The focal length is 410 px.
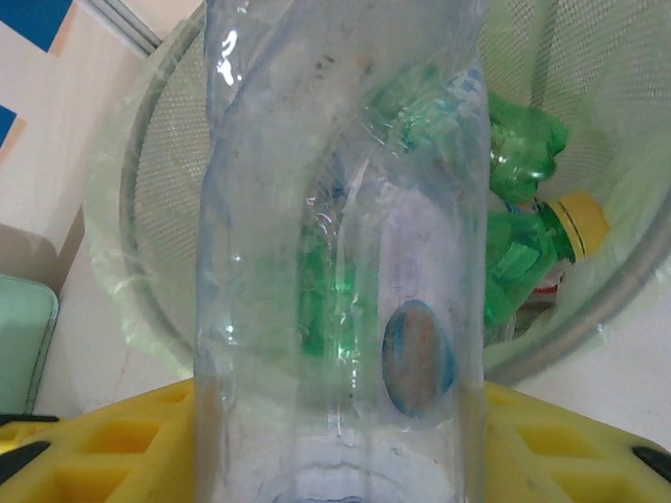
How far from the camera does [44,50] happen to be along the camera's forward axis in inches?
25.02

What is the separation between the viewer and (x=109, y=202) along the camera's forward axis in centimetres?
21.3

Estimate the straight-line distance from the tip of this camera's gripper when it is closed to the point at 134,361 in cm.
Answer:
54.6

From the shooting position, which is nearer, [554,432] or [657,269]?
[554,432]

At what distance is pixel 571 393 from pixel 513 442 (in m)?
0.345

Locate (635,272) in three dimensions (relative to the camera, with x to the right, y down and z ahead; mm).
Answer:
(88, 6, 119)

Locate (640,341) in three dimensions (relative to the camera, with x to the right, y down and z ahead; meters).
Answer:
(0.257, 0.075, 0.341)

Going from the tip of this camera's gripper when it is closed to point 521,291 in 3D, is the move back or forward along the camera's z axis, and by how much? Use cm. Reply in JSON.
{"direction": "forward", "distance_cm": 10.0}

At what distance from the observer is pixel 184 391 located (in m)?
0.083

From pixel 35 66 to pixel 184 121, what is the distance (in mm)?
562

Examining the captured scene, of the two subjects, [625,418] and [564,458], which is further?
[625,418]

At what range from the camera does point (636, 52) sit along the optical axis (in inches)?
6.53

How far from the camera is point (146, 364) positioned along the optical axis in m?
0.544

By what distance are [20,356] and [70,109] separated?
1.320ft

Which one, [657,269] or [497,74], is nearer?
[657,269]

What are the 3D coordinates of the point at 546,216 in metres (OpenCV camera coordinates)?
(0.101, -0.017, 0.193)

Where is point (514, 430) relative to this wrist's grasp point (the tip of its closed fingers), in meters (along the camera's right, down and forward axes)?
(0.029, -0.004, -0.026)

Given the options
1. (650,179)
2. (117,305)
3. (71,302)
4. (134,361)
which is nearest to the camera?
(650,179)

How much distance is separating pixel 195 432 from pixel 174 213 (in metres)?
0.191

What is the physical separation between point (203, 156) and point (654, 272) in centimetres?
24.2

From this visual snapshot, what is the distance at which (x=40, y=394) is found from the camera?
23.98 inches

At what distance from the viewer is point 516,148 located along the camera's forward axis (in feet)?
0.875

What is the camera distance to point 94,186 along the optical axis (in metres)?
0.214

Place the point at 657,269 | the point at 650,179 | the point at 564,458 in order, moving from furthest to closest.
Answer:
the point at 650,179
the point at 657,269
the point at 564,458

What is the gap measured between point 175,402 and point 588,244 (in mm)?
171

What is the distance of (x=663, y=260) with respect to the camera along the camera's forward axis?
11.6 centimetres

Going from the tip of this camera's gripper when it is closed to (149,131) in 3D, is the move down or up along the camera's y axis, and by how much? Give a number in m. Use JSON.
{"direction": "up", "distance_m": 0.104}
